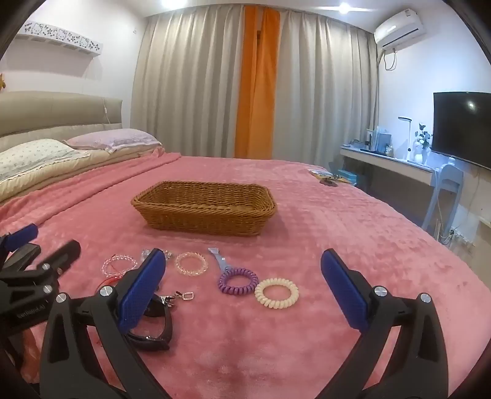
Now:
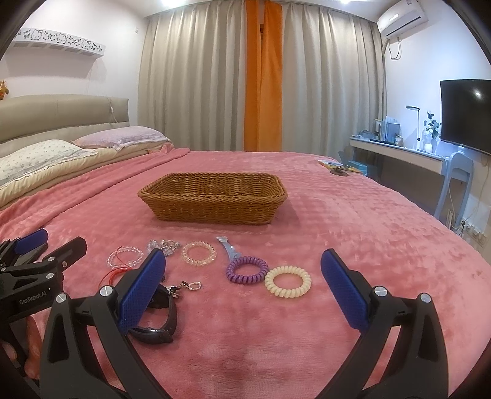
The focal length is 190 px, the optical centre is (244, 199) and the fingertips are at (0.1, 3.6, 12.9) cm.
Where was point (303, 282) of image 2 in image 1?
[291, 294]
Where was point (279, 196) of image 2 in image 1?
[269, 210]
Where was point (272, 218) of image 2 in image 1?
[261, 230]
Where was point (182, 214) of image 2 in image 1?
[174, 224]
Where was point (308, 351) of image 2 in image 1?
[298, 359]
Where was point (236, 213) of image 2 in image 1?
[227, 225]
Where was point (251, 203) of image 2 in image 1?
[242, 216]
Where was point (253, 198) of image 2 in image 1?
[244, 211]
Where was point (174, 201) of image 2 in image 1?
[167, 211]
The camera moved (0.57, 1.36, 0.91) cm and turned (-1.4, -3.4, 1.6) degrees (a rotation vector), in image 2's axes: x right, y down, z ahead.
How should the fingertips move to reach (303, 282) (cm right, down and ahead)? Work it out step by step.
Match in image 1: (291, 294)
Lens distortion: too large to triangulate
Estimated depth ≈ 20.9 cm
Right of the camera ≈ 7.2 cm
Down from the camera ≈ 10.2 cm
From the fingertips = (right, down, depth) - fingertips = (7.2, 10.2, 20.9) - (0.1, 3.6, 12.9) = (7.1, 6.6, 8.0) cm
If I closed now, would that point be between the fingertips? no
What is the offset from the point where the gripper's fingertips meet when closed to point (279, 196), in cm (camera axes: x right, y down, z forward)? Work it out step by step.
Match in image 1: (269, 210)
Lens distortion: small
With the camera's turn undone = (269, 210) rotated by (1.4, 3.4, -1.6) degrees = (281, 205)
Shift in y = 205 - 196 = 9 px, too small to triangulate
Estimated depth ≈ 32.0 cm
Right of the camera = (x - centre x) · depth / focal length = (279 - 244) · 32.0 / 190 = 5.9 cm
Down from the camera = (y - centre y) · depth / focal length = (196 - 199) · 32.0 / 190 = -0.5 cm
From the fingertips = (right, down, depth) - fingertips = (5.9, -0.5, 32.0) - (0.1, 3.6, 12.9) = (5.8, -4.1, 19.1) cm
If I closed now, would that point be between the fingertips? no
